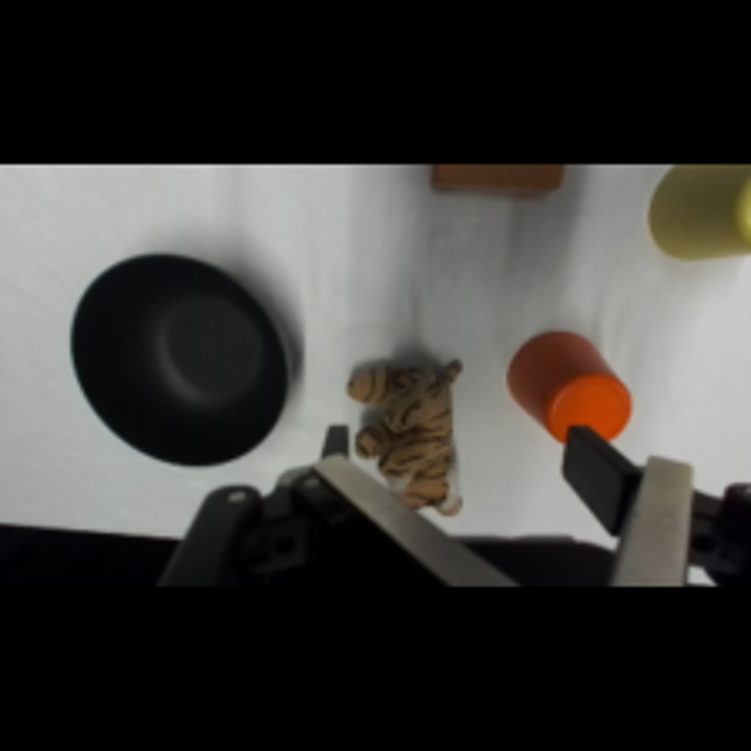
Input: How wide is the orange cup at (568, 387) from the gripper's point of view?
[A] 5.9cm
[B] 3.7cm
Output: [A] 5.9cm
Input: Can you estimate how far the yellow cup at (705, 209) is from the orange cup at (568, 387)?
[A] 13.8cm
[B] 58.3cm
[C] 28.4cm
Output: [A] 13.8cm
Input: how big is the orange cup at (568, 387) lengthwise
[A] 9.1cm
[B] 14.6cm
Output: [A] 9.1cm
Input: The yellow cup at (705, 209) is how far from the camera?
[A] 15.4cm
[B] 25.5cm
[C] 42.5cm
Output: [B] 25.5cm
